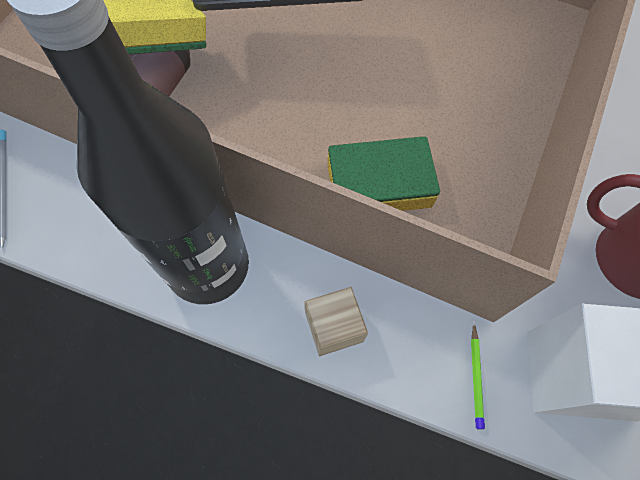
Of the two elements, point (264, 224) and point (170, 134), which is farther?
point (264, 224)

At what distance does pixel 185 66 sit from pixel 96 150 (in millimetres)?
292

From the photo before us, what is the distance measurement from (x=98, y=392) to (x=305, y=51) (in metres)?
0.91

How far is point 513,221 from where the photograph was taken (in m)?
0.48

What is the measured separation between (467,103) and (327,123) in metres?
0.15

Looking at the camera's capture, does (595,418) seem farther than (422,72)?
No

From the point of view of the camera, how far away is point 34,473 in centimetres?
104.5

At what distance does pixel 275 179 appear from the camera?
377 millimetres

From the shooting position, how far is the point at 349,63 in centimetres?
54.3

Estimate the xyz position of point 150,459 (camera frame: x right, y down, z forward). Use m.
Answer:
(-0.356, 0.461, 1.059)

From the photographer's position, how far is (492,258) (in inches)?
13.41

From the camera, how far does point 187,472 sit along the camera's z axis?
41.40 inches

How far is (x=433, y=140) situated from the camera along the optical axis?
0.51m

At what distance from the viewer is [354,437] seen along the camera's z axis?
1.08 meters

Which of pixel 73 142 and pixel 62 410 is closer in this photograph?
pixel 73 142

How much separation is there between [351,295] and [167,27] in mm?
279

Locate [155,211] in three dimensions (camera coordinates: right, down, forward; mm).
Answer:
(-88, -15, 271)
